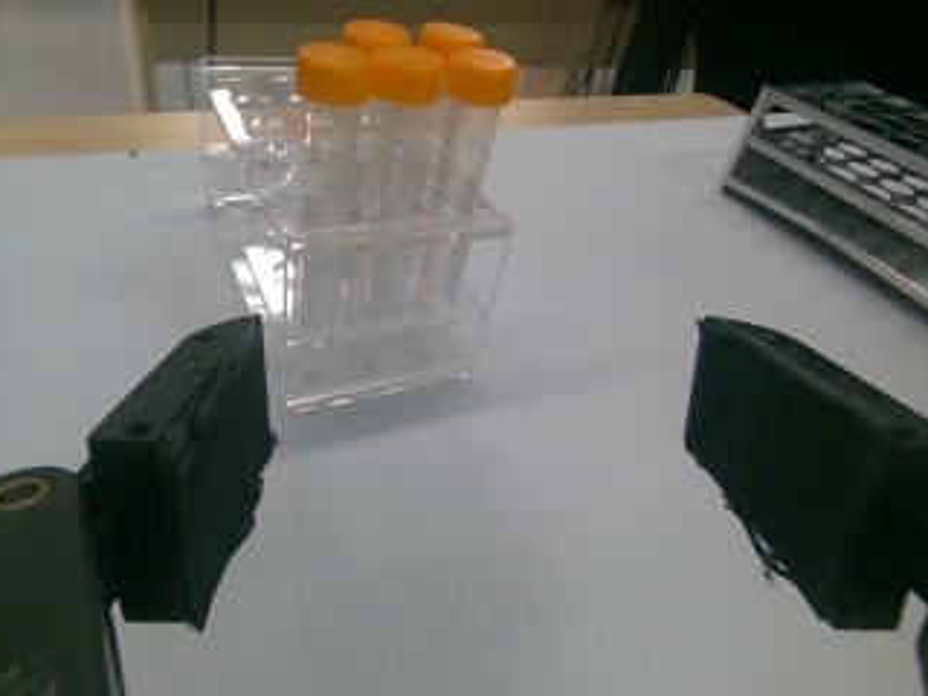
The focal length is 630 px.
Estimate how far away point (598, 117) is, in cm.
57.0
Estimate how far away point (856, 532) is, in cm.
6.9
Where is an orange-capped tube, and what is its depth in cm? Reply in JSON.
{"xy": [369, 36], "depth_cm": 18.8}
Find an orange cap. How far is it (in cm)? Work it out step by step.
Location: (332, 65)
Endpoints: (297, 75), (369, 75)
Apparent size = 369 - 297 = 72 px
True size ~ 2.0 cm
Depth = focal length * true size / apparent size = 630 * 2.0 / 72 = 17.5 cm
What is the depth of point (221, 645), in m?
0.166
